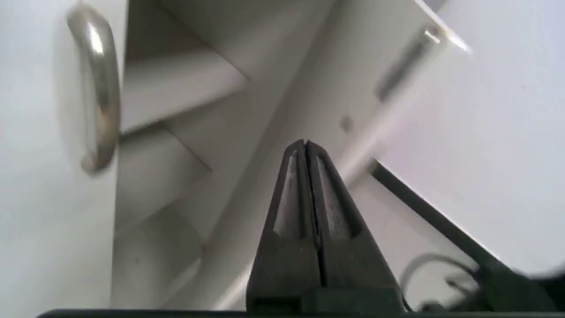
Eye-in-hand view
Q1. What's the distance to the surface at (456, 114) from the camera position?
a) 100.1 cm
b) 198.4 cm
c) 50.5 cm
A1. a) 100.1 cm

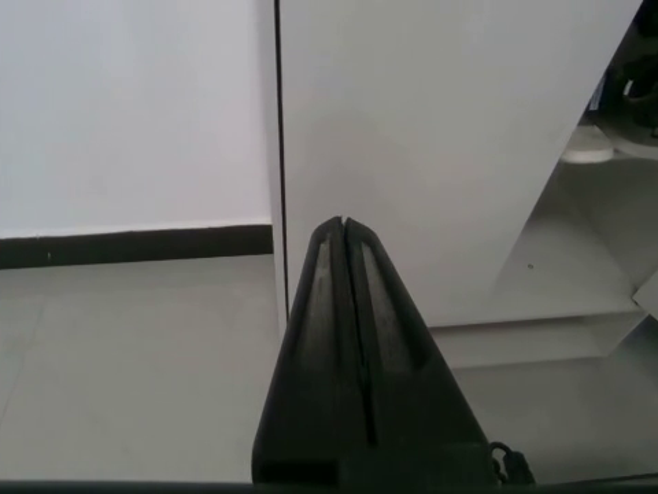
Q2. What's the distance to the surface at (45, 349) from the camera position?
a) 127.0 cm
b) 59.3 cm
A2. b) 59.3 cm

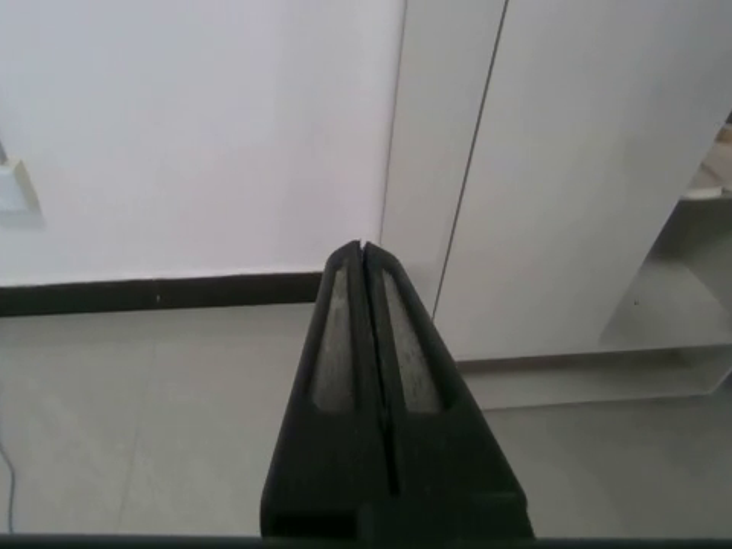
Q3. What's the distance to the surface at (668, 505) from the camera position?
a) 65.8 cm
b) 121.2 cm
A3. a) 65.8 cm

